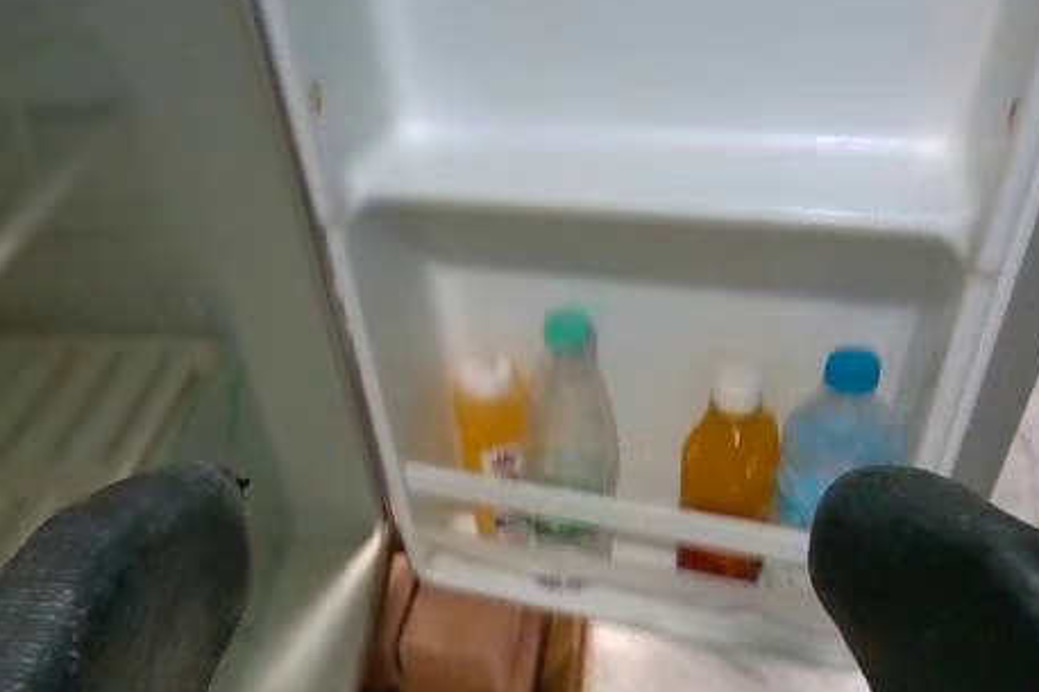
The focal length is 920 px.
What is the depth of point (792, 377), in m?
0.555
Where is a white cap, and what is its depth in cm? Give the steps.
Position in the image: (484, 375)
Edge pixels: (457, 377), (513, 377)
Size in pixels = 513 - 457 = 56 px
True size ~ 3.9 cm
Distance from the camera = focal length * true size / size in pixels = 920 * 3.9 / 56 = 64.1 cm
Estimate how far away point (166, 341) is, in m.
0.625
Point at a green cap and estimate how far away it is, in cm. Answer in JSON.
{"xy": [570, 325], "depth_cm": 56.1}
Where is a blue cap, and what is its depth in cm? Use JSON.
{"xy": [851, 368], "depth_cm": 50.0}
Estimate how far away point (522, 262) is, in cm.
56.4
